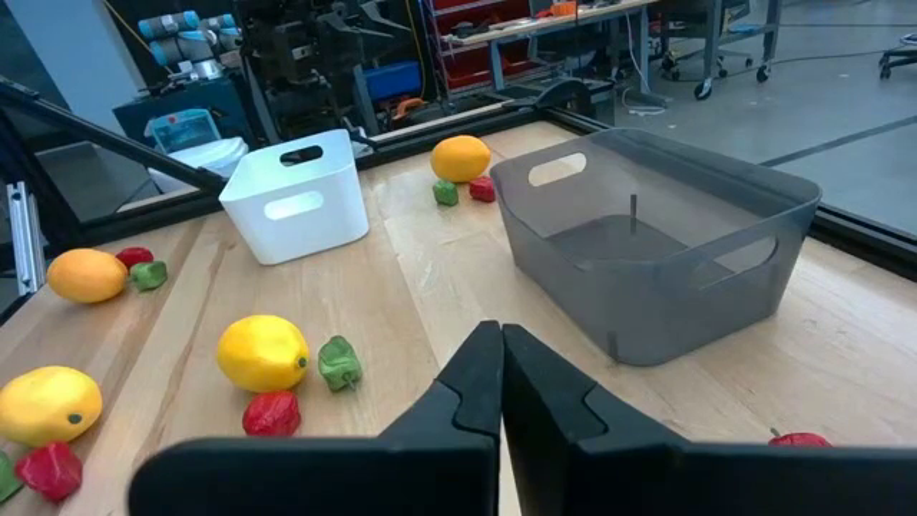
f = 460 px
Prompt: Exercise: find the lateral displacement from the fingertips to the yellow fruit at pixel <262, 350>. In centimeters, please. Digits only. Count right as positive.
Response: -13.9

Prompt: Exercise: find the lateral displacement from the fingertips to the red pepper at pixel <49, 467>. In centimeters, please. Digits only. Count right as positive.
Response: -25.5

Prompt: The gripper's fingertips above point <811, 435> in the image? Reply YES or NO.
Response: YES

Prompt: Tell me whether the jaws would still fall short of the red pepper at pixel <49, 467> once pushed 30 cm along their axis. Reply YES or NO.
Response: NO

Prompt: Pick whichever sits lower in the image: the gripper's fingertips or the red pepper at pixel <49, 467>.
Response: the red pepper at pixel <49, 467>

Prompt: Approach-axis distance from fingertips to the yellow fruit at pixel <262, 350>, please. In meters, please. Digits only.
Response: 0.164

